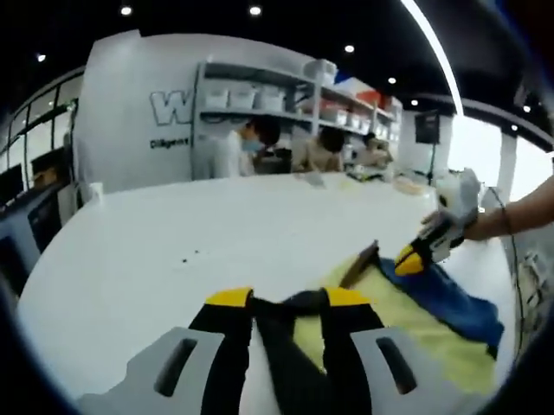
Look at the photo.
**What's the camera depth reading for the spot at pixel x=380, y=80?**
3235 millimetres.

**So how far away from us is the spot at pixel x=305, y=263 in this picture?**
328 millimetres.

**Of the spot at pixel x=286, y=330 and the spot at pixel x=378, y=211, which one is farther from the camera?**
The spot at pixel x=378, y=211.

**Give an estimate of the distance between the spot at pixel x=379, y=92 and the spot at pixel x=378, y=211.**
4733 millimetres.

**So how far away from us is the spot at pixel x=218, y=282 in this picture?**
262 millimetres.

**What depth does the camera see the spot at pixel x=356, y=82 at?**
3171 millimetres.

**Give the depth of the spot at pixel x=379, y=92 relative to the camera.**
3556 millimetres.

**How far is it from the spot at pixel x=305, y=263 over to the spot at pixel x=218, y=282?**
158 millimetres.

